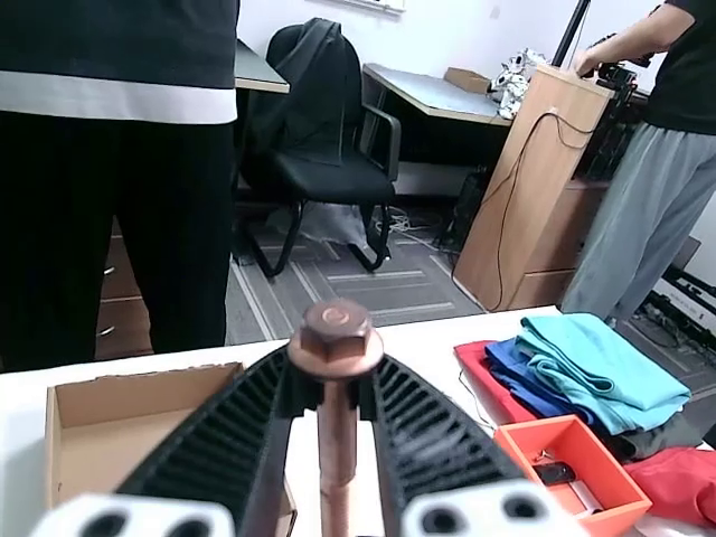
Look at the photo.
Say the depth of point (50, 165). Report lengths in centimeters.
Estimated at 72.1cm.
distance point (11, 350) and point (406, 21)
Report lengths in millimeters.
It comes to 1736mm.
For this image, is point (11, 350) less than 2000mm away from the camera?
Yes
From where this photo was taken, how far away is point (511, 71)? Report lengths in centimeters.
Around 196.7cm.
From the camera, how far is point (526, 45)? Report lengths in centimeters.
Roughly 226.2cm from the viewpoint.
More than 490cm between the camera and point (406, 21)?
No
